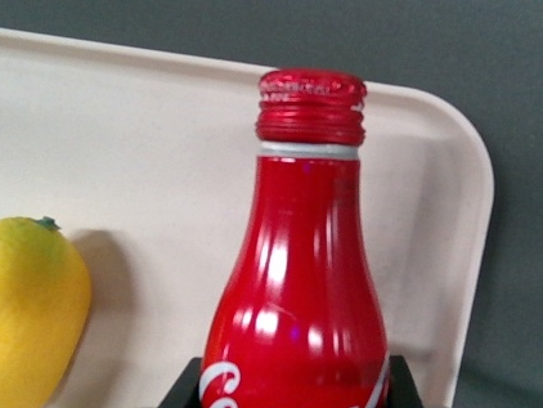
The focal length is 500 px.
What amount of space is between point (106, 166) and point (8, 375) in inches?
3.34

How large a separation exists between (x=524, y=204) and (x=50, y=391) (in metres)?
0.19

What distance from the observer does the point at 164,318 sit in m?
0.20

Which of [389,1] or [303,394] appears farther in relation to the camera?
[389,1]

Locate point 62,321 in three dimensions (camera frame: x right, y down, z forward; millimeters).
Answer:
(-74, 42, 184)

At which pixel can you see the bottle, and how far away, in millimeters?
[297,274], 110 millimeters

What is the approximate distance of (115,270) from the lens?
0.686 feet

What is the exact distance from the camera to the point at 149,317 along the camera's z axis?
204 millimetres

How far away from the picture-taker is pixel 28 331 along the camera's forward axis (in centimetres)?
17.4

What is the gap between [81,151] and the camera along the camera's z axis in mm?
215

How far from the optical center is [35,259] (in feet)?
0.58

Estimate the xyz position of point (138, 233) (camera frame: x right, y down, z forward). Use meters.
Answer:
(-0.053, 0.012, 0.207)

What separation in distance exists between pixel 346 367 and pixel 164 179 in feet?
0.40

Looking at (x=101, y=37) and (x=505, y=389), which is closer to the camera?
(x=505, y=389)

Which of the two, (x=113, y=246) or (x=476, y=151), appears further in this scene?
(x=113, y=246)

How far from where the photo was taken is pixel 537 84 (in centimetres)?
16.9

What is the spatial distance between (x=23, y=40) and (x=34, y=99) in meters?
0.03

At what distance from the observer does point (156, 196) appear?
206 mm
